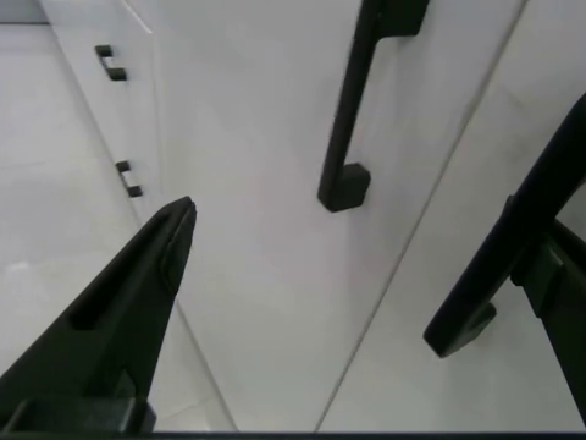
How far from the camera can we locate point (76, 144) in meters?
1.10

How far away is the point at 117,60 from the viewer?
611 mm

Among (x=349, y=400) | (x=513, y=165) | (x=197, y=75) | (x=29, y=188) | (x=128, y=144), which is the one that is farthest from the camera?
(x=29, y=188)

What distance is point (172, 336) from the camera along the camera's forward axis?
0.74 meters

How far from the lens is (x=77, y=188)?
0.99 metres

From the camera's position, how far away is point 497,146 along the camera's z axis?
111 mm

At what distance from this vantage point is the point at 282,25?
18.7 cm

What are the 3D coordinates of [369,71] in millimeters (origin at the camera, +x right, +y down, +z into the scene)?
(26, -50, 134)

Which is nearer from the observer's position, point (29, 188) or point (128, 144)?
point (128, 144)

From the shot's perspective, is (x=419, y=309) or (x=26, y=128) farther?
(x=26, y=128)

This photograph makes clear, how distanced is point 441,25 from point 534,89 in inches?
1.38

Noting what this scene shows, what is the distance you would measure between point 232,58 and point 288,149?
7.7 centimetres

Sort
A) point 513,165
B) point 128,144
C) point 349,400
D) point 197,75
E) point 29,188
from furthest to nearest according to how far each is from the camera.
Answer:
point 29,188, point 128,144, point 197,75, point 349,400, point 513,165

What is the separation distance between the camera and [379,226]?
164mm

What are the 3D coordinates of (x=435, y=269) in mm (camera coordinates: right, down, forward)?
(53, 19, 144)

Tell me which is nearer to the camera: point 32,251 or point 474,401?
point 474,401

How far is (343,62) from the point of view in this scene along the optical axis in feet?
0.52

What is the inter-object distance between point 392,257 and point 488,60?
83mm

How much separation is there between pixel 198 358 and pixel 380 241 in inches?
24.60

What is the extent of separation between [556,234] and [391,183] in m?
0.07

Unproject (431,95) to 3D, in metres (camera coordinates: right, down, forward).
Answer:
(0.044, -0.040, 0.125)

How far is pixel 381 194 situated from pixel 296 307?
12.3 centimetres

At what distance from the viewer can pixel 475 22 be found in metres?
0.11
